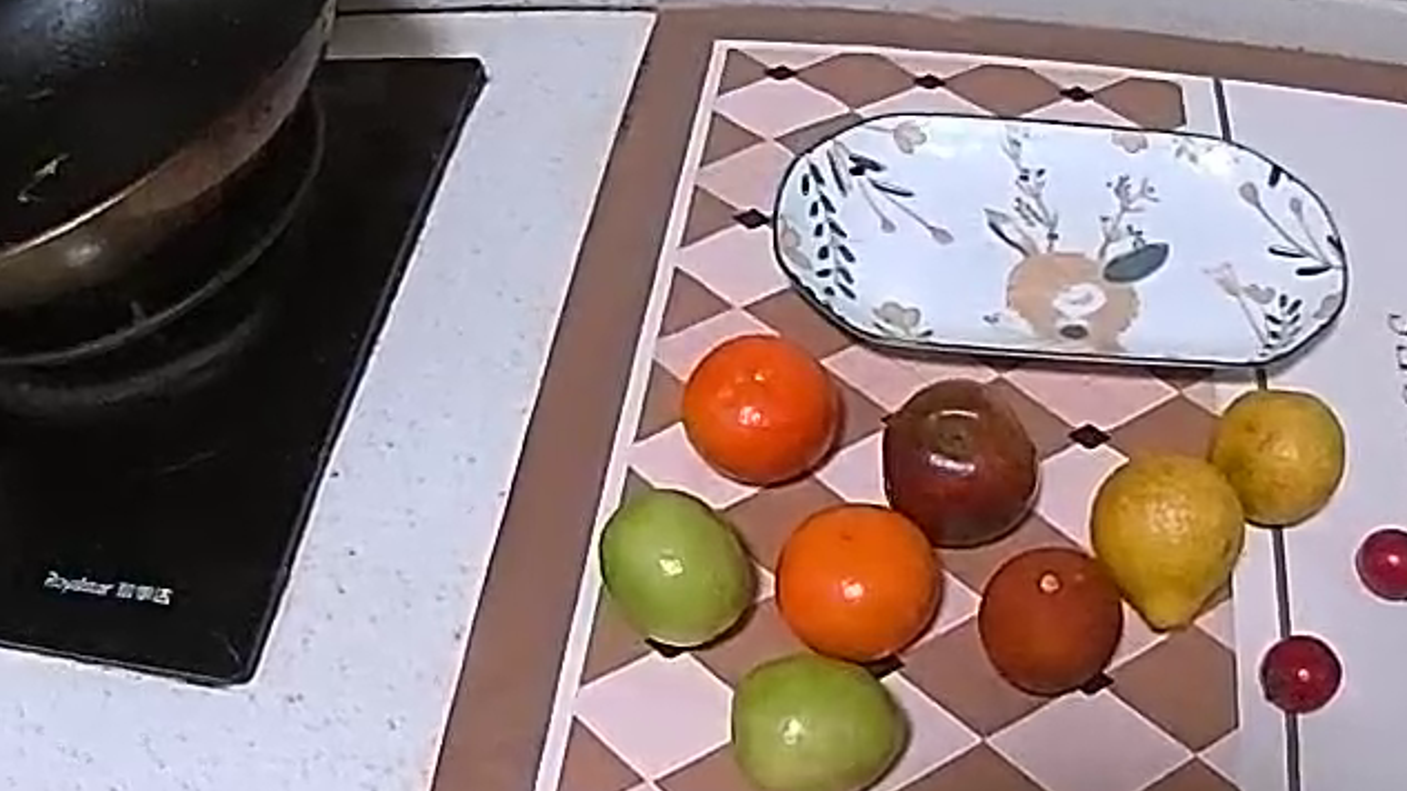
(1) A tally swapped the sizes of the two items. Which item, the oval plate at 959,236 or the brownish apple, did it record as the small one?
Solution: The oval plate.
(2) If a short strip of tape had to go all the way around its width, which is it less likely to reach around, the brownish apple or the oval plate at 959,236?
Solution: The oval plate.
